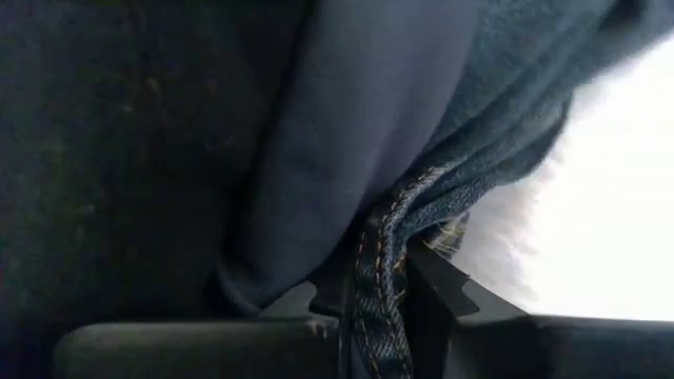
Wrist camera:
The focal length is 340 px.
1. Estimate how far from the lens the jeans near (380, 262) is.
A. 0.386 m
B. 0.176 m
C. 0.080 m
C.
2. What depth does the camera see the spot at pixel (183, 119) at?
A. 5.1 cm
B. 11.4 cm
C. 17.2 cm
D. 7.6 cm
D.
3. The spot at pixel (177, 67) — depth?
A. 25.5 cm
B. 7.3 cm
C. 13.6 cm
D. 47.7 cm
B.
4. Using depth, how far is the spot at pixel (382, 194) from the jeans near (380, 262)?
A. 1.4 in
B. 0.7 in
B.
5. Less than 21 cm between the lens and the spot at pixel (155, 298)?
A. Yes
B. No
A.
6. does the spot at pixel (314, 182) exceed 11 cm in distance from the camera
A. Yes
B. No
B.
